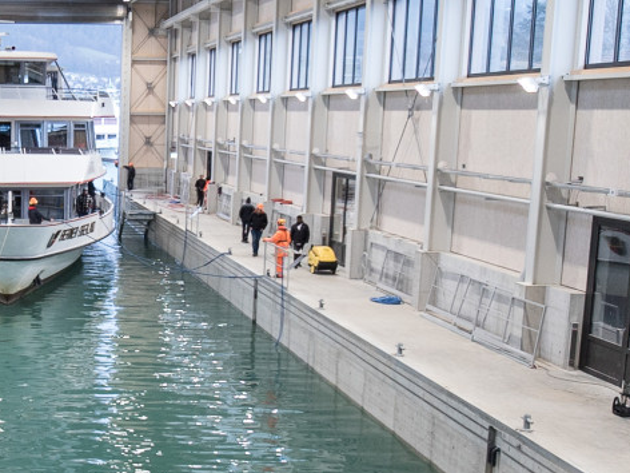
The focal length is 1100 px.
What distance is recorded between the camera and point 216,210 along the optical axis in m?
34.7

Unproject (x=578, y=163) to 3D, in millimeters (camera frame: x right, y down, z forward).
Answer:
(3002, -851, 14878)

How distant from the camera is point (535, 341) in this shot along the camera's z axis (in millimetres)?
14865

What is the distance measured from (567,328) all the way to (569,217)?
143 cm

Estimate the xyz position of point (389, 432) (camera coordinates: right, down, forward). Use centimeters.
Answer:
(80, 242, 1417)

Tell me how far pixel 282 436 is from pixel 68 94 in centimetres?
1428

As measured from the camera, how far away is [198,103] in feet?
128

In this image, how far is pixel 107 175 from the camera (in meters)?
61.4

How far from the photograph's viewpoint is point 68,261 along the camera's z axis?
22.8 m

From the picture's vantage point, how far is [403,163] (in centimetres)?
1982

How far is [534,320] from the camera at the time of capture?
14935mm

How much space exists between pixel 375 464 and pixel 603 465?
3.28 metres

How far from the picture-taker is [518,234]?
53.2ft

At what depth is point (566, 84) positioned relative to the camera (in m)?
15.0

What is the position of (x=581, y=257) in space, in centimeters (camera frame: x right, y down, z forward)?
(302, 29, 1470)

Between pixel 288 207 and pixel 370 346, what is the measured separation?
11.6 meters

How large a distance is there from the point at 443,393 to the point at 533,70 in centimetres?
511
